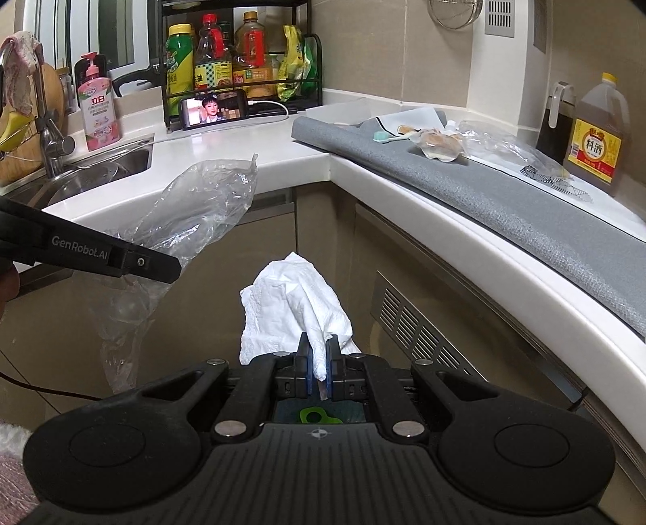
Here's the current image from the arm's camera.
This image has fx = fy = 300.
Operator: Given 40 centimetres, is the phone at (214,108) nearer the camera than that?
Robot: no
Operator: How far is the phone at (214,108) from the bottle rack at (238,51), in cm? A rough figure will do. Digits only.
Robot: 17
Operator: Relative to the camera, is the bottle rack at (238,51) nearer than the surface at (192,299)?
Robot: no
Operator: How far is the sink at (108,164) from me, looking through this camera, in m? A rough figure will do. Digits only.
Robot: 0.47
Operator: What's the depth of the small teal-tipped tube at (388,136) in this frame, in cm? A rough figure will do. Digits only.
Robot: 45
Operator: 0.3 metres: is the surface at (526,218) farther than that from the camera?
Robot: no
